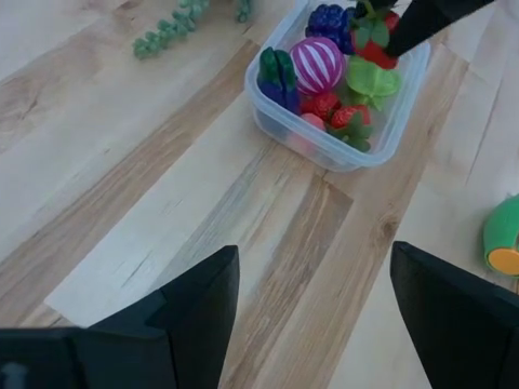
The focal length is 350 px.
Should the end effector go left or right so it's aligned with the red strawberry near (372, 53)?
It's right for the red strawberry near (372, 53).

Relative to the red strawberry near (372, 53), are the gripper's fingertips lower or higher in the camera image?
In the camera image, the gripper's fingertips appear lower than the red strawberry near (372, 53).

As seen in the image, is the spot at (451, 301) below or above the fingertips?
The spot at (451, 301) appears below the fingertips in the image.

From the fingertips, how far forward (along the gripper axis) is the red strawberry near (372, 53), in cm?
It's 13.6 centimetres.

